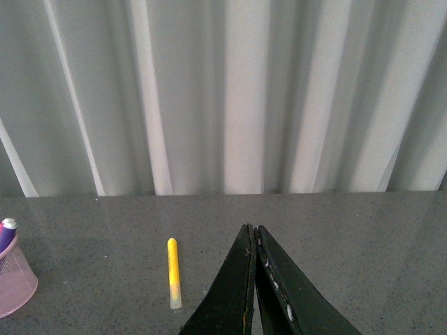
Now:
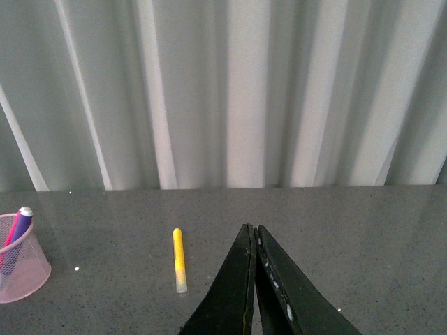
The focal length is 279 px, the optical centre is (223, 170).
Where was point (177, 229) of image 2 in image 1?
[171, 239]
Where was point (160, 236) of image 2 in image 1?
[154, 247]
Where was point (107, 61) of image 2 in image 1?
[98, 62]
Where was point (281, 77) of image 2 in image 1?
[280, 79]
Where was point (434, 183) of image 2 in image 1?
[436, 189]
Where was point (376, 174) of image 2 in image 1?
[377, 180]
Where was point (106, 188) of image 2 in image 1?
[98, 194]
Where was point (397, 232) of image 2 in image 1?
[400, 241]
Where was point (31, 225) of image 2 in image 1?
[15, 238]
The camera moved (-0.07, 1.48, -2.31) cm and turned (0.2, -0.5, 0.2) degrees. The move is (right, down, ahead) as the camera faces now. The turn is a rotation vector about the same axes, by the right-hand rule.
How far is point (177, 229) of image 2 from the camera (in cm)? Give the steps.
Same point in image 1: (171, 239)
Lens distortion: small
Without the rotation = (171, 239) rotated by (-0.2, 0.5, -0.2) degrees = (174, 240)
Parallax in y = 240 - 229 = 11 px
Pixels from centre = 240 - 170 = 70 px
Depth = (focal length × move down - pixels from centre × move ahead) / parallax = (279 × 1.48 - 70 × (-2.31)) / 11 = (412.92 - (-161.7)) / 11 = 574.62 / 11 = 52.2 cm
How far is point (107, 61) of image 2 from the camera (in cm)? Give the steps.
Same point in image 1: (98, 62)
Lens distortion: small
Without the rotation = (98, 62) rotated by (-0.2, 0.5, -0.2) degrees = (101, 64)
Parallax in x = 101 - 107 = -6 px, too small to triangulate
Depth ≈ 53.4 cm
